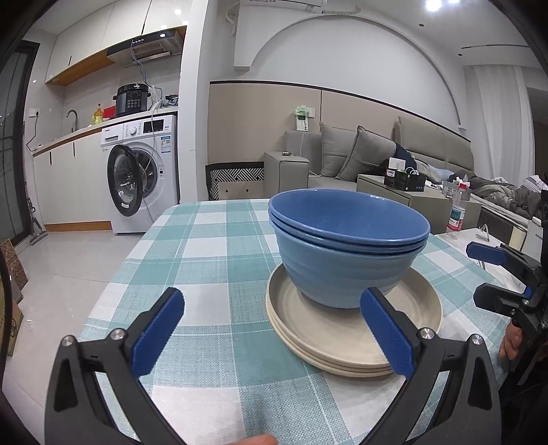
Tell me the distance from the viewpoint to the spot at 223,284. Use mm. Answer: 269 millimetres
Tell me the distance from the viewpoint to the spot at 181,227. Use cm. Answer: 43.9 centimetres
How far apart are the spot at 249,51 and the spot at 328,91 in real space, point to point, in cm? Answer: 84.7 centimetres
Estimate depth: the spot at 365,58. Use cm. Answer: 156.7 centimetres
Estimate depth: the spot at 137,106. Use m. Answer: 1.124 metres
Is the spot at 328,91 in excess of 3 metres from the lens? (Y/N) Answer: N
